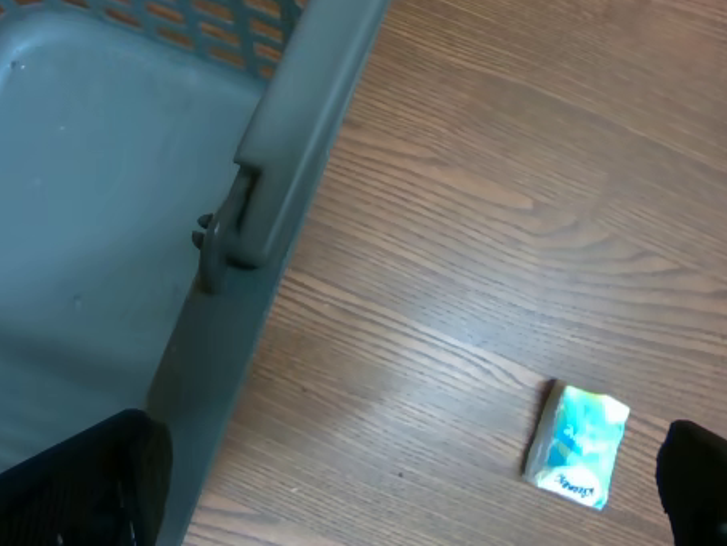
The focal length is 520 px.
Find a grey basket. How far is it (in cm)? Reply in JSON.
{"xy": [95, 80], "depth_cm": 37.8}
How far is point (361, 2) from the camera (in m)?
0.180
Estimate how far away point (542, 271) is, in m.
0.399
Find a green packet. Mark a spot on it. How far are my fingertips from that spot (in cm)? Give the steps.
Where the fingertips would meet: pixel (403, 443), depth ≈ 9.5 cm
Green packet: pixel (578, 434), depth ≈ 35.2 cm
Ahead = object depth − fingertip depth = 35.2 − 9.5 = 25.7 cm
Right of the fingertips ≈ 11.6 cm
Down from the fingertips ≈ 8.5 cm
Straight-line distance = √(ahead² + right² + down²) = √(25.7² + 11.6² + 8.5²) = 29.4 cm
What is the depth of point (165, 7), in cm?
32.3
